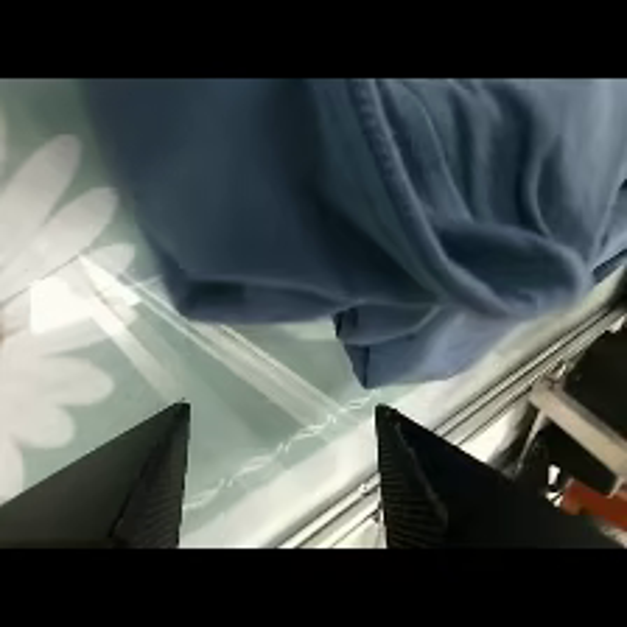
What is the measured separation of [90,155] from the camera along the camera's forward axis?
181 mm

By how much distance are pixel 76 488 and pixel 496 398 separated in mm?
462

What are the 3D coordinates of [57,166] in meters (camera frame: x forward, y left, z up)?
(0.175, 0.061, 0.041)

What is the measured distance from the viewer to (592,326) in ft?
1.972

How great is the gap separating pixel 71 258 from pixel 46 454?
68 mm

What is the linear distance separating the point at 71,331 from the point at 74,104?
6.6 centimetres

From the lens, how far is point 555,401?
54.4 cm

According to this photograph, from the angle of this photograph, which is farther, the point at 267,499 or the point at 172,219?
the point at 267,499

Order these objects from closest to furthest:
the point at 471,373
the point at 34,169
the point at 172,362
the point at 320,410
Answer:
the point at 34,169 → the point at 172,362 → the point at 320,410 → the point at 471,373

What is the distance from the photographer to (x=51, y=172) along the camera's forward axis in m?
0.175

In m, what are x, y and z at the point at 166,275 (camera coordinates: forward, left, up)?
(0.218, 0.041, 0.016)

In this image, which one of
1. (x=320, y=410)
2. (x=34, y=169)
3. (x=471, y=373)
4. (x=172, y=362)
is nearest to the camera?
(x=34, y=169)

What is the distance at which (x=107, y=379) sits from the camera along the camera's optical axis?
0.220 meters

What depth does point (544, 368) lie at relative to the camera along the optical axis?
548 millimetres

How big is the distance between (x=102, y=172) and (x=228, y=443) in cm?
13.8

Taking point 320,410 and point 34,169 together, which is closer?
point 34,169

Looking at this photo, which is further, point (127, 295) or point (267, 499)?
point (267, 499)

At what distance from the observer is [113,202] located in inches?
7.55

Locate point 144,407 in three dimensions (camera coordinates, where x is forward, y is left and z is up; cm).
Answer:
(23.7, 5.2, -2.9)

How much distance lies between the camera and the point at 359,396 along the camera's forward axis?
0.349m

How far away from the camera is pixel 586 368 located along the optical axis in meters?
0.599

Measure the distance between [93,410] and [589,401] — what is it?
46.8 cm

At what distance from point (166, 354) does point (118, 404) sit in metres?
0.023
